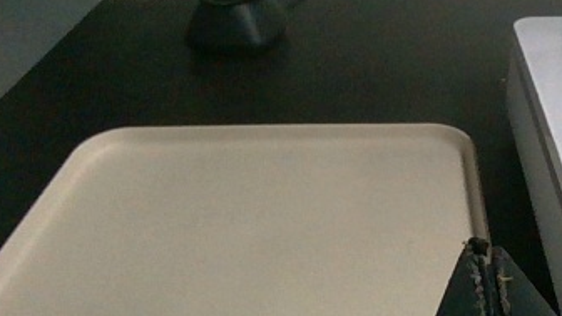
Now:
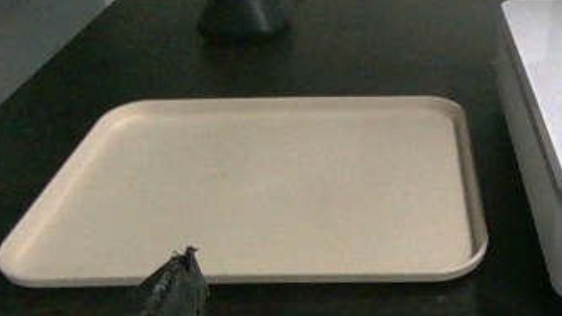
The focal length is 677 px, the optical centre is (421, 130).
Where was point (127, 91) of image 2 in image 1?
[109, 112]
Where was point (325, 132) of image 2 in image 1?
[320, 166]
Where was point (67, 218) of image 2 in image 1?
[35, 271]
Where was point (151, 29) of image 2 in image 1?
[136, 39]
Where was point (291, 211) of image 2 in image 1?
[282, 264]
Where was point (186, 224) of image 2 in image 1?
[164, 283]
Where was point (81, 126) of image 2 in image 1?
[55, 156]
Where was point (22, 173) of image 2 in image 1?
out of view
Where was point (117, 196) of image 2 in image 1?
[91, 244]
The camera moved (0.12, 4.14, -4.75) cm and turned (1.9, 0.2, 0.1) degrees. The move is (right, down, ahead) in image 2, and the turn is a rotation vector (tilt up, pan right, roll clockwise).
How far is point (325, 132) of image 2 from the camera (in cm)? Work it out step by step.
Same point in image 1: (320, 166)
Lens distortion: small
With the camera's turn undone = (320, 166) rotated by (-1.9, -0.2, -0.1) degrees = (317, 189)
Shift in y = 189 - 132 = 57 px
Pixels from centre = 189 - 130 = 59 px
Depth = (focal length * move down - pixels from centre * move ahead) / shift = (677 * 4.14 - 59 * (-4.75)) / 57 = (2802.78 - (-280.25)) / 57 = 3083.03 / 57 = 54.1 cm
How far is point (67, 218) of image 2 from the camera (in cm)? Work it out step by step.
Same point in image 1: (35, 271)
Lens distortion: small
With the camera's turn undone = (35, 271) rotated by (-1.9, -0.2, -0.1) degrees = (29, 296)
Shift in y = 296 - 218 = 78 px
Pixels from centre = 296 - 130 = 166 px
Depth = (focal length * move down - pixels from centre * move ahead) / shift = (677 * 4.14 - 166 * (-4.75)) / 78 = (2802.78 - (-788.5)) / 78 = 3591.28 / 78 = 46.0 cm
